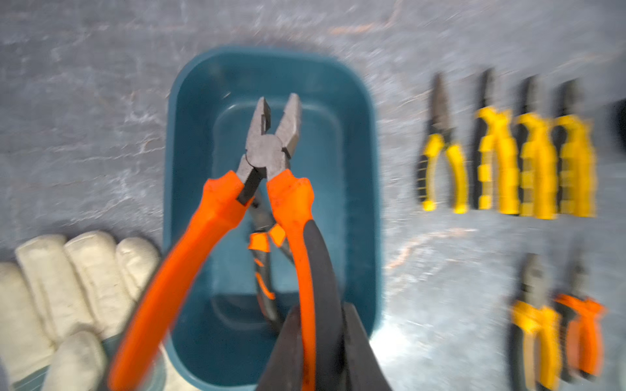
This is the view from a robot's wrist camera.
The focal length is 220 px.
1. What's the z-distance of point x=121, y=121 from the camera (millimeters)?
It's 216 millimeters away.
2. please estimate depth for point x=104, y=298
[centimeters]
Estimated at 19.3 centimeters.
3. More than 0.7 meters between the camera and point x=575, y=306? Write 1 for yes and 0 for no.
0
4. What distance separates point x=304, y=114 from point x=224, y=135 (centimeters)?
That's roughly 8.7 centimeters.
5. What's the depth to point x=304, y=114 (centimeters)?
Roughly 24.2 centimeters.
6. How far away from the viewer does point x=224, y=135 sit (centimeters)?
Somewhere near 22.7 centimeters.
